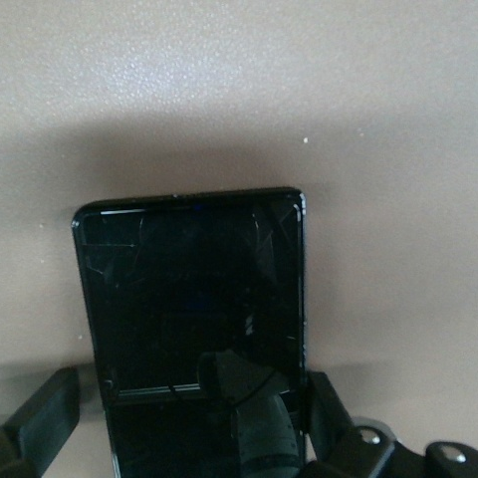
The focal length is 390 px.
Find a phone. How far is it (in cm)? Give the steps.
Location: (193, 278)
Opposite edges: (90, 334), (302, 332)
Apparent size = sqrt((302 - 90)^2 + (334 - 332)^2) = 212 px
Actual size: about 6.9 cm
Depth = focal length * actual size / apparent size = 390 * 6.9 / 212 = 12.7 cm
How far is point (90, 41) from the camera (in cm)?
11.0
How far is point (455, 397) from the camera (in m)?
0.15
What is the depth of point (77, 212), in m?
0.12
